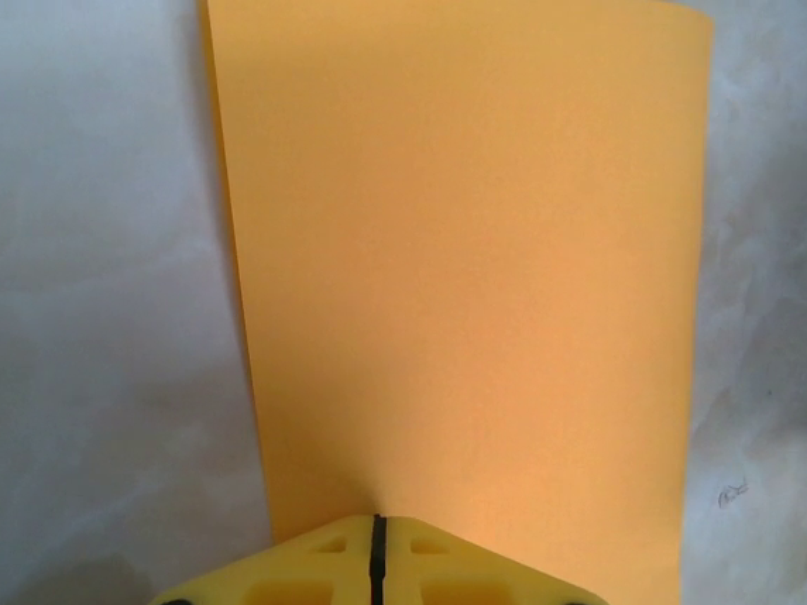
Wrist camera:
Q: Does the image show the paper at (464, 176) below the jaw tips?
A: No.
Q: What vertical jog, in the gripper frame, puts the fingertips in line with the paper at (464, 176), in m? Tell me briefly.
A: You'd move 0.056 m up.
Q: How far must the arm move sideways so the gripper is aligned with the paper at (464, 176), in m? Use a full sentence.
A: With respect to the gripper tips, the lateral displacement of the paper at (464, 176) is 0.015 m to the right.
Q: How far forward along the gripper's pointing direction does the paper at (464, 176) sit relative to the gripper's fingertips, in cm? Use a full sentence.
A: The along-axis distance from the fingertips to the paper at (464, 176) works out to 2.8 cm.
